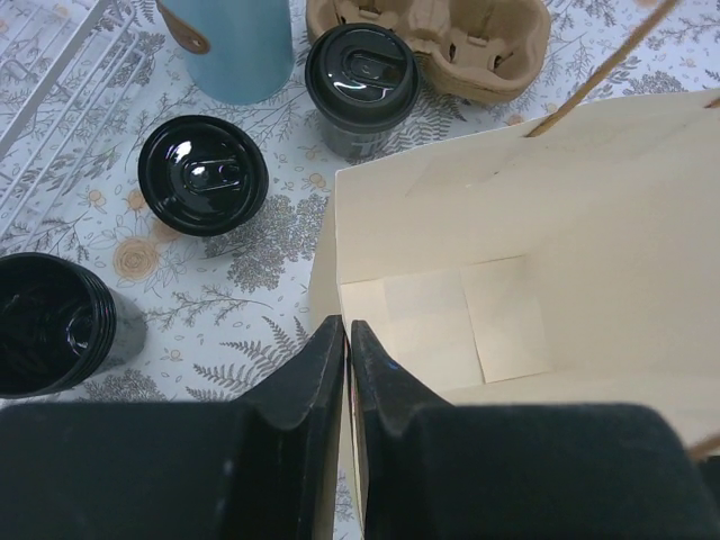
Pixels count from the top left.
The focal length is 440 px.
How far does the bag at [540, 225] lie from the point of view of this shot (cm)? Approx. 30.9 centimetres
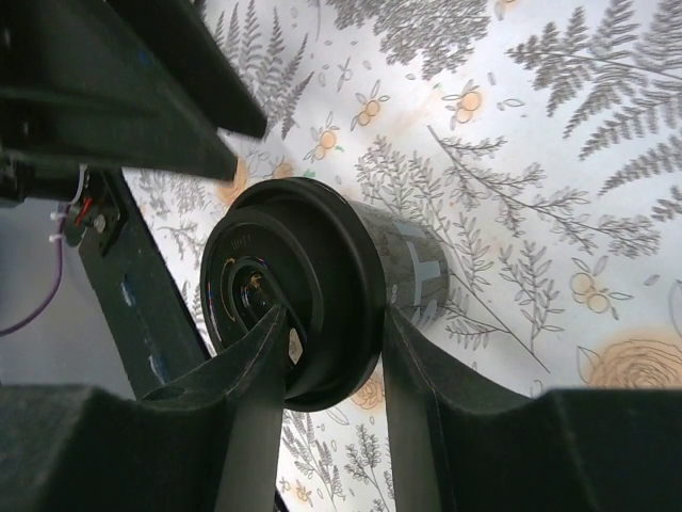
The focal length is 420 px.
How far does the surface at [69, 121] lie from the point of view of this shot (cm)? Approx. 15.4 centimetres
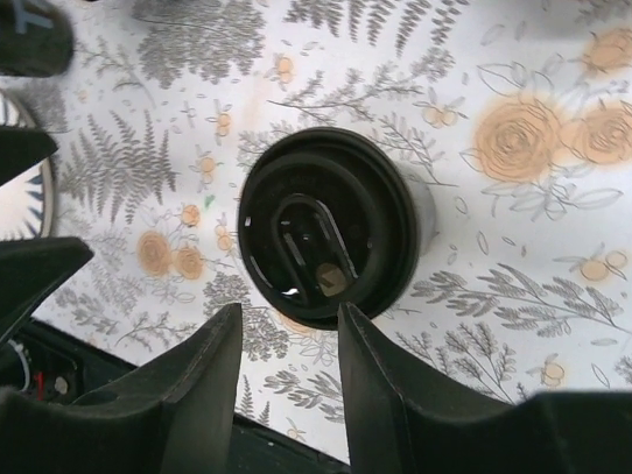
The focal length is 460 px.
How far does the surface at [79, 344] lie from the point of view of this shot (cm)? Approx. 46.4 centimetres
